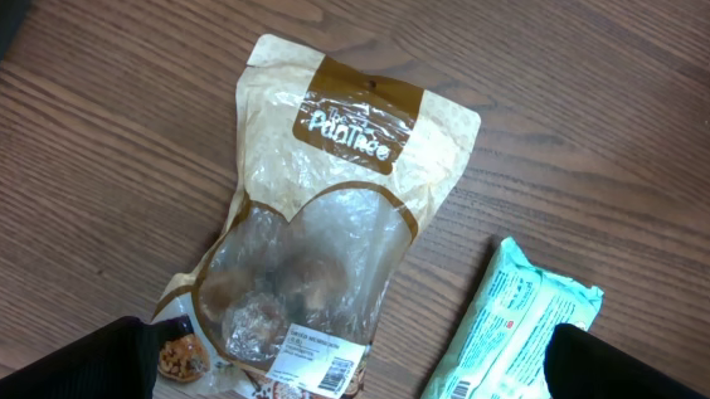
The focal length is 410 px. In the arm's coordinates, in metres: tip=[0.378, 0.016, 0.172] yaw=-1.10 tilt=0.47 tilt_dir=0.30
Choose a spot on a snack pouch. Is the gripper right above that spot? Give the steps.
Snack pouch: pixel (355, 144)
Where the gripper would land: (324, 256)
Offset right in the picture ~ 0.019 m
Offset up in the picture ~ 0.068 m
Picture right, in the arm's axes = (cos(yaw), sin(yaw)) = (cos(-1.10), sin(-1.10)) = (0.454, -0.891)
Picture up, in the arm's axes = (-sin(yaw), cos(yaw)) = (0.891, 0.454)
Move = offset right * picture right + offset up * picture up = 0.019 * (0.454, -0.891) + 0.068 * (0.891, 0.454) = (0.069, 0.014) m
New position = tip + move = (0.378, 0.016) + (0.069, 0.014) = (0.447, 0.030) m
Distance to move = sqrt(0.069**2 + 0.014**2) = 0.070 m
Lined up (within 0.02 m)? 0.070 >= 0.02, so no
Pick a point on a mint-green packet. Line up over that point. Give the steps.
Mint-green packet: pixel (487, 387)
Where the gripper would land: (324, 256)
Offset right in the picture ~ 0.105 m
Offset up in the picture ~ -0.086 m
Picture right, in the arm's axes = (cos(yaw), sin(yaw)) = (cos(-1.10), sin(-1.10)) = (0.454, -0.891)
Picture up, in the arm's axes = (-sin(yaw), cos(yaw)) = (0.891, 0.454)
Move = offset right * picture right + offset up * picture up = 0.105 * (0.454, -0.891) + (-0.086) * (0.891, 0.454) = (-0.029, -0.133) m
New position = tip + move = (0.378, 0.016) + (-0.029, -0.133) = (0.349, -0.117) m
Distance to move = sqrt((-0.029)**2 + (-0.133)**2) = 0.136 m
Lined up already (within 0.02 m)? 0.136 >= 0.02, so no
